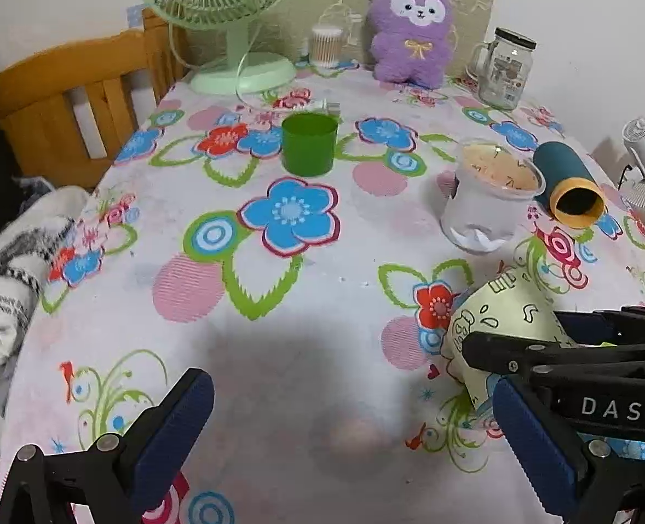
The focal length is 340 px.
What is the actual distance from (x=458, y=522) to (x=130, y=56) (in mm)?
766

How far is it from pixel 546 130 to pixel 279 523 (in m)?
0.639

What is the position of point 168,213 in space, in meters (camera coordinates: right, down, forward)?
(-0.138, -0.044, 0.277)

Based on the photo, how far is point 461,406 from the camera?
181 millimetres

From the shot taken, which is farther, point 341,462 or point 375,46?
point 375,46

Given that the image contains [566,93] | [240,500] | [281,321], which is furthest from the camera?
[566,93]

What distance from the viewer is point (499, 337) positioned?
0.139 m

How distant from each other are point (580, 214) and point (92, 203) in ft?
1.743

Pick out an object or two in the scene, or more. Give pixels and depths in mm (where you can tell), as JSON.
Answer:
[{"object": "teal tube", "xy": [569, 187], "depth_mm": 264}, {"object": "green cup", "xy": [310, 145], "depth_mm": 286}, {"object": "clear plastic cup", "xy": [490, 199]}, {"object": "glass jar", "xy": [507, 69]}, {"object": "purple plush", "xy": [414, 29], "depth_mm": 427}]

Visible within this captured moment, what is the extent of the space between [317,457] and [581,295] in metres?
0.259

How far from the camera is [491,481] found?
0.148m

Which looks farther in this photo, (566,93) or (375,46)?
(566,93)

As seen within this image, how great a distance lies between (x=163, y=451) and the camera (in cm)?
7.2

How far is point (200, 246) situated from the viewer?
0.834ft

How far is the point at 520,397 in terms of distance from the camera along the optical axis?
0.084 meters

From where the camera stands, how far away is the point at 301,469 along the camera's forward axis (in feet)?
0.516

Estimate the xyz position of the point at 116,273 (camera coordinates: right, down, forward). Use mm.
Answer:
(-165, 8, 234)

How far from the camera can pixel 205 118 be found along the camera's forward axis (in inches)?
15.38
